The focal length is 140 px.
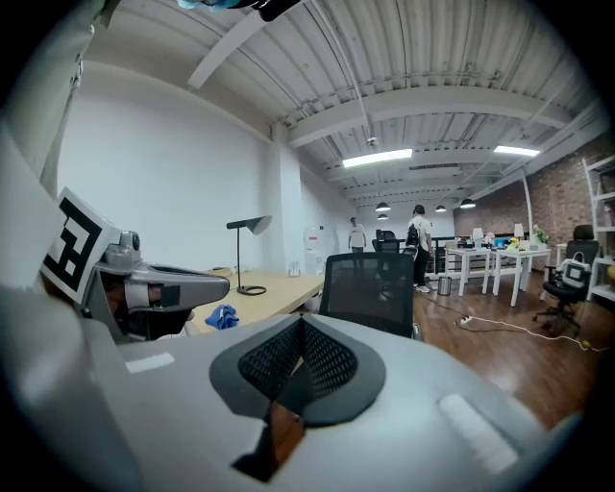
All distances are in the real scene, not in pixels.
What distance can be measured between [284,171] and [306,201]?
103.6cm

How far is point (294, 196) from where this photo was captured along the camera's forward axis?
6.946 ft

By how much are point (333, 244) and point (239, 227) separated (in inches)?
136.56

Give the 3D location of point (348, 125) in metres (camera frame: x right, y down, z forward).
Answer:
(0.584, -1.595, 1.623)

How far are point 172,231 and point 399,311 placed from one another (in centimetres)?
166.7

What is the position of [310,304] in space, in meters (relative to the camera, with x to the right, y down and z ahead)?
(0.079, 0.926, 2.064)

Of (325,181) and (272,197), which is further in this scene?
(325,181)

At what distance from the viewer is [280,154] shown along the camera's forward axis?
185.7cm

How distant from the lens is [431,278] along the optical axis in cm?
265.5

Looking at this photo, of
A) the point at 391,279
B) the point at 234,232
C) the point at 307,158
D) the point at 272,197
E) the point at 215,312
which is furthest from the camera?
the point at 307,158

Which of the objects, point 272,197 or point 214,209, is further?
point 272,197

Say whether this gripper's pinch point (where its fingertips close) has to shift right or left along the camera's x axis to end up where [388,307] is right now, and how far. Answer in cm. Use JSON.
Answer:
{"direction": "right", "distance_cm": 41.6}

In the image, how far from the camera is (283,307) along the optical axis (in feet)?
2.15

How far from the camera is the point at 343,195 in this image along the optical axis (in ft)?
16.34

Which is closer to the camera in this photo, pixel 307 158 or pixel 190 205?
pixel 190 205

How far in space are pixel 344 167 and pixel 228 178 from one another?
3.05 meters

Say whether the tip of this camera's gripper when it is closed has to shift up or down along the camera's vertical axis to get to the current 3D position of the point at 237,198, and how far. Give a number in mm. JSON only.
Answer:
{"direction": "up", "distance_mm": 563}

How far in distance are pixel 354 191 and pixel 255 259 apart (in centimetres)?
420.6

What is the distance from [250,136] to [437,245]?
13.714 feet

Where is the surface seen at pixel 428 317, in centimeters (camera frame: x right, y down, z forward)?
(158.1, 97.5, 141.6)

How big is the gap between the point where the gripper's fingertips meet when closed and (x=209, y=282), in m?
0.09

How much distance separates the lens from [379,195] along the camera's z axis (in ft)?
14.51

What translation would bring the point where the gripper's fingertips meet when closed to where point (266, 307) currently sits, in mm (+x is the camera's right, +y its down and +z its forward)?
(-183, 265, 557)

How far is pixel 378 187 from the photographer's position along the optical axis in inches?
169.59

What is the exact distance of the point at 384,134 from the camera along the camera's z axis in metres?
2.16

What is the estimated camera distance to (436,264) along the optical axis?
264.5cm

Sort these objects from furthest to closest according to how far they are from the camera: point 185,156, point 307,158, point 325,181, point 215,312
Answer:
1. point 325,181
2. point 307,158
3. point 185,156
4. point 215,312
